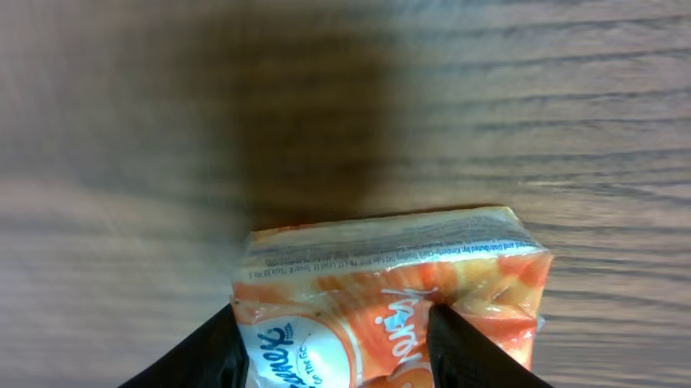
Looking through the wrist camera, the vertical separation between the gripper's forward line and the packet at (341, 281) is 0.018 m up.
